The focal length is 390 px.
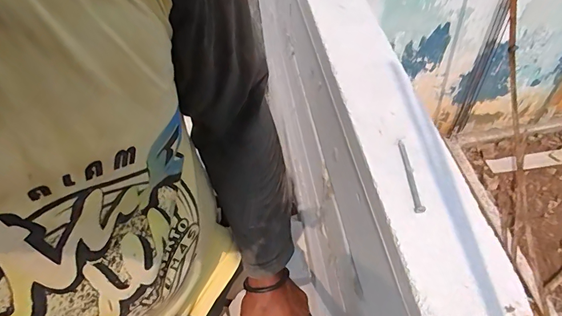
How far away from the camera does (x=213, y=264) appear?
1.612 feet

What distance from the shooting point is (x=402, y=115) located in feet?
1.218

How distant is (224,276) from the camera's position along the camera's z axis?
0.515 m

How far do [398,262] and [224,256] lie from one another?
0.273 meters

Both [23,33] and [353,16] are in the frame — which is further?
[353,16]

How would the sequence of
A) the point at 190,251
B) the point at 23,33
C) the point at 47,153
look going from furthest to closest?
the point at 190,251, the point at 47,153, the point at 23,33

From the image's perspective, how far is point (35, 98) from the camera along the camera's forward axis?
6.51 inches

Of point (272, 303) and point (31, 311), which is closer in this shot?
point (31, 311)

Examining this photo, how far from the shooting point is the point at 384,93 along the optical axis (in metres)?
0.389

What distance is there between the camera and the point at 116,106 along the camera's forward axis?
194 mm

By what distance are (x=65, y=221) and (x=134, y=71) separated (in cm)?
9.3

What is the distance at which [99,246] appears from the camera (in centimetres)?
25.7

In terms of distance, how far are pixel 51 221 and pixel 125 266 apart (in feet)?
0.289

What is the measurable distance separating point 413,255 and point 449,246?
0.090 ft

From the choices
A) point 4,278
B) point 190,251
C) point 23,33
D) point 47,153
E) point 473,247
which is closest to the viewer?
point 23,33

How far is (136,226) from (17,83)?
0.146m

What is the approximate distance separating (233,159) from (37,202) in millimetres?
216

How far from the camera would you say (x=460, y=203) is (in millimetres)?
301

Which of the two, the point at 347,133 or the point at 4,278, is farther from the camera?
the point at 347,133

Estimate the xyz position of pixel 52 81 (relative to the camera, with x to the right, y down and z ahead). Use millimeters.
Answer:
(-98, -33, 167)

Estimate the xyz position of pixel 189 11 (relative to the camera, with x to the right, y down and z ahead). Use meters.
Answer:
(-0.049, -0.078, 0.207)

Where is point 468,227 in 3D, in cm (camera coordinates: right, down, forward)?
(14.0, 5.2, 29.0)

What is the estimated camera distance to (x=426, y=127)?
14.11 inches
